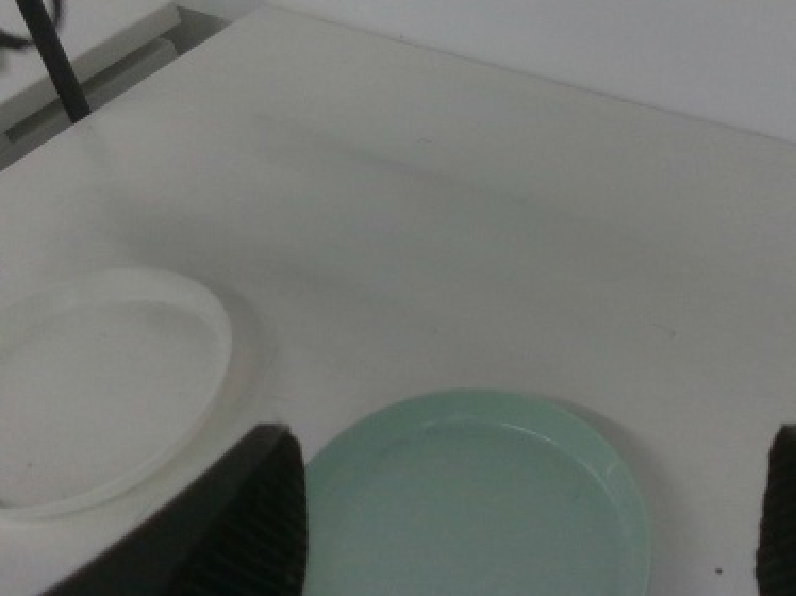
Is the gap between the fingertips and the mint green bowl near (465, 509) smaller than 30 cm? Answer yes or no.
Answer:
no
